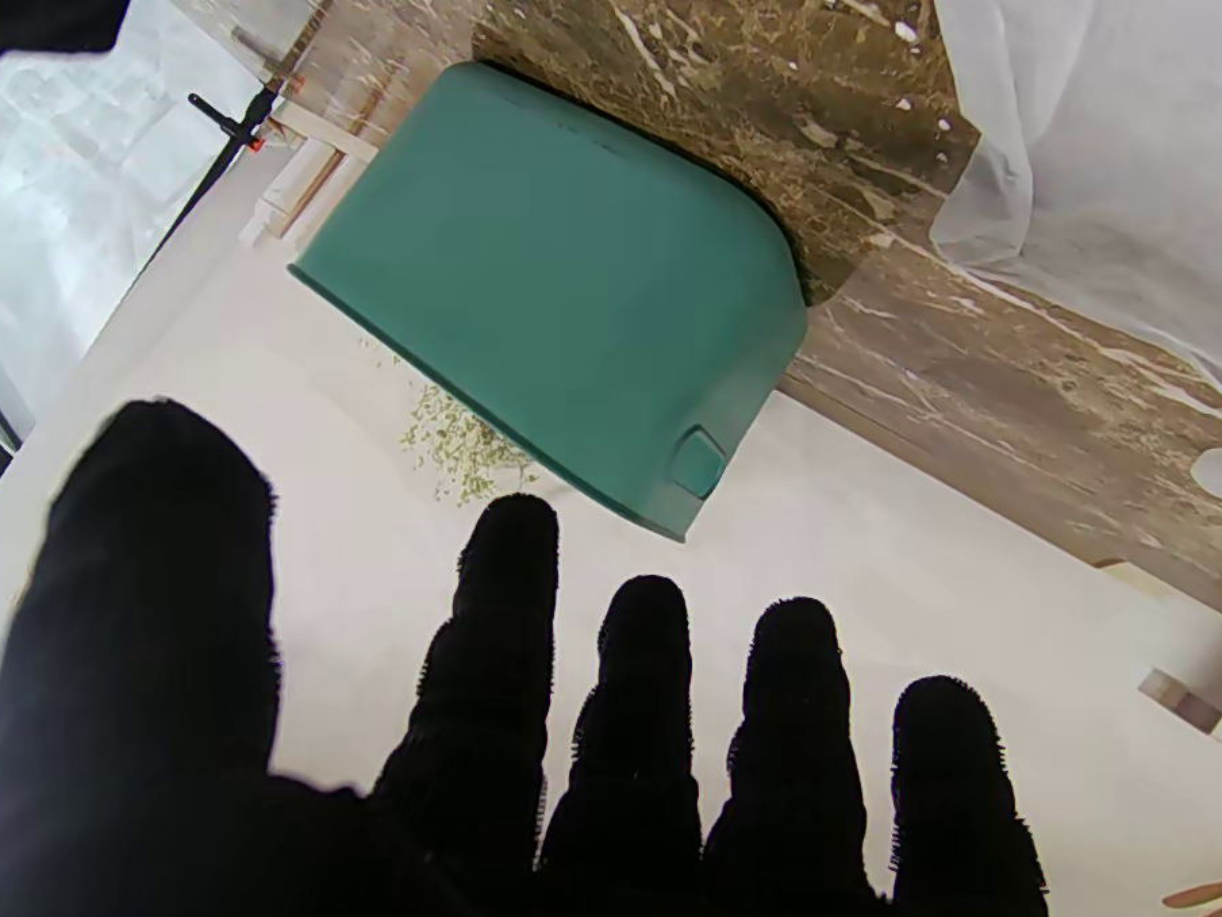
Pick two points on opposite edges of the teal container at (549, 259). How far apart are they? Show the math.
Actual size: about 14.2 cm
Edge pixels: (478, 413), (675, 154)
Apparent size = sqrt((675 - 478)^2 + (413 - 154)^2) = 325 px
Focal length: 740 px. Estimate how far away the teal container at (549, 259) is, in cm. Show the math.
Distance = focal length * actual size / apparent size = 740 * 14.2 / 325 = 32.3 cm
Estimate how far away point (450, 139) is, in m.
0.37
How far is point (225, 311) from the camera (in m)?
1.00
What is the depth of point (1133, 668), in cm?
51.1
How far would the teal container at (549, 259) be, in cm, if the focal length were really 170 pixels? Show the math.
Distance = focal length * actual size / apparent size = 170 * 14.2 / 325 = 7.4 cm
